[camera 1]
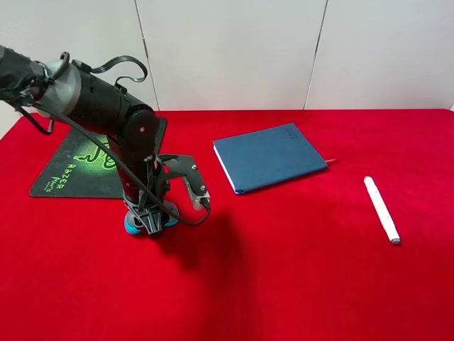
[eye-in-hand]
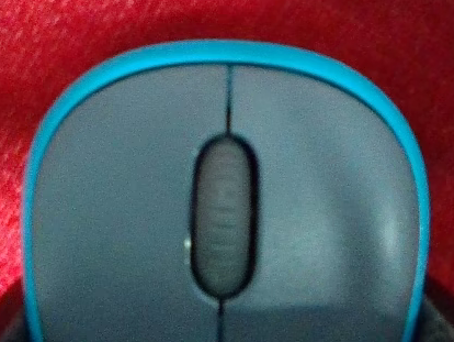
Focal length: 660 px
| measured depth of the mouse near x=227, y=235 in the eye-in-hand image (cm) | 9.1 |
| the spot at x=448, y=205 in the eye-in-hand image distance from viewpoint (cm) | 11.3 |
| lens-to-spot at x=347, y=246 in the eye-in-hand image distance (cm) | 9.3 |
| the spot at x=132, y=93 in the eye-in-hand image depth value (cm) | 9.3 |
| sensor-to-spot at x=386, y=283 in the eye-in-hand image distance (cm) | 9.4 |
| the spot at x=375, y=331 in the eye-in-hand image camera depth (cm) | 9.4 |
